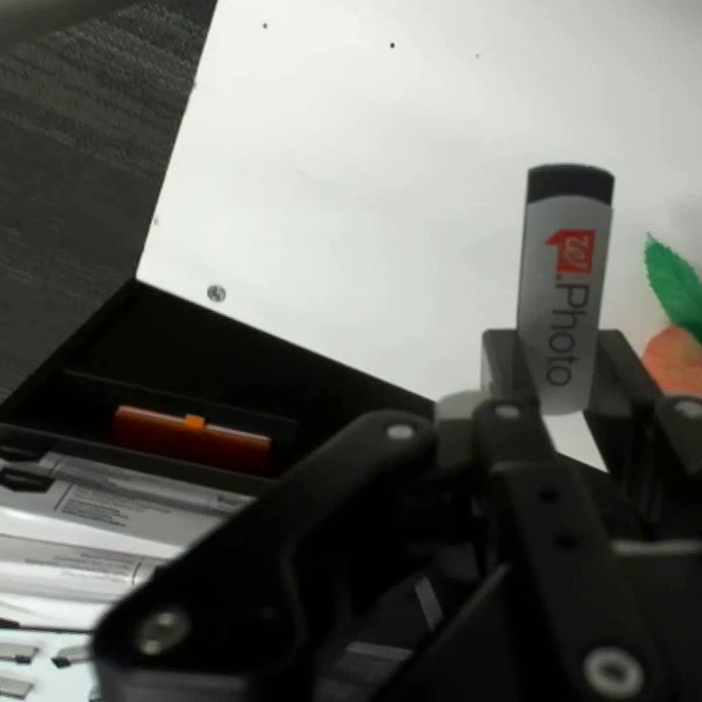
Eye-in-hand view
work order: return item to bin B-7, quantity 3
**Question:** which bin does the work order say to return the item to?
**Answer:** it says to return the item to bin B-7.

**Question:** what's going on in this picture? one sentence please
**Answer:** a black robotic gripper is holding a small grey stick with a red logo over a white surface, with a dark box and some clear packaging nearby.

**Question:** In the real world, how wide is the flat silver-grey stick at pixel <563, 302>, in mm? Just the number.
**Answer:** 18

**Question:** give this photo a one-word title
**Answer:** gripped

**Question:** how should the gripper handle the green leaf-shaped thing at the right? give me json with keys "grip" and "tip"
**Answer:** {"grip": "light pinch", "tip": "close slowly and avoid creasing or tearing it"}

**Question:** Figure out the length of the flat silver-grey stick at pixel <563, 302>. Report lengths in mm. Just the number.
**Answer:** 56

